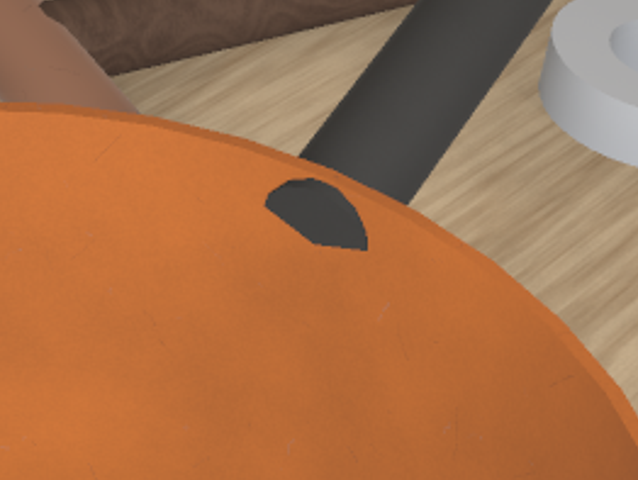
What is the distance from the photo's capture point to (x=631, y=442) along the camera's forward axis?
0.340 m

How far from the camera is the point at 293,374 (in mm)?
408

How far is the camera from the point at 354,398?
1.321 feet

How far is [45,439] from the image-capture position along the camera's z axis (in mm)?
433

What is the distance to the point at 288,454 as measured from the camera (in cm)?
41.9
